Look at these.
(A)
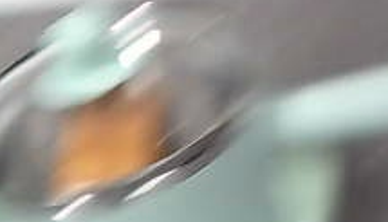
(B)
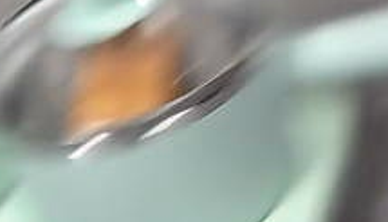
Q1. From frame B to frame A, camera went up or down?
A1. up

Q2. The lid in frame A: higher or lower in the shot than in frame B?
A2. lower

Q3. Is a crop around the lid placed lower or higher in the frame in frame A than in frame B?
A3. lower

